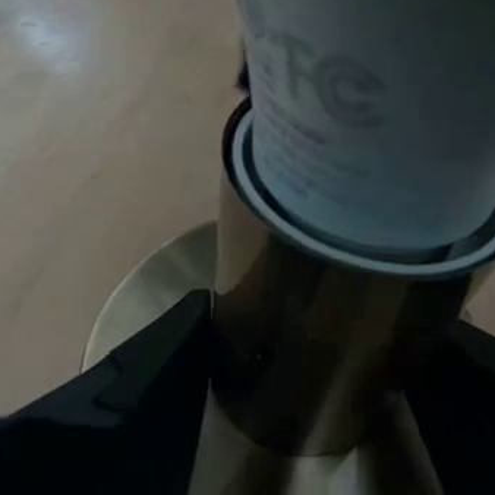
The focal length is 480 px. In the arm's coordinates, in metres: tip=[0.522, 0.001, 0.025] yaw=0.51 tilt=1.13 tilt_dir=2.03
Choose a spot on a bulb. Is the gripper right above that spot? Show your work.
Bulb: pixel (431, 85)
Going straight down, the gripper lands at: (288, 365)
Error right in the picture ≈ -0.001 m
Error up in the picture ≈ -0.022 m (as if seen from straight overhead; perspective puts the point's pixel above the landing spot)
Picture right, in the arm's axes = (cos(yaw), sin(yaw)) = (cos(0.51), sin(0.51)) = (0.873, 0.488)
Picture up, in the arm's axes = (-sin(yaw), cos(yaw)) = (-0.488, 0.873)
Move = error right × picture right + error up × picture up = -0.001 × (0.873, 0.488) + (-0.022) × (-0.488, 0.873) = (0.010, -0.020) m
Target = tip + move = (0.522, 0.001) + (0.010, -0.020) = (0.532, -0.019) m
Distance to move = √(0.010² + (-0.020)²) = 0.022 m
Lined up (within 0.02 m)? 0.022 ≥ 0.02, so no
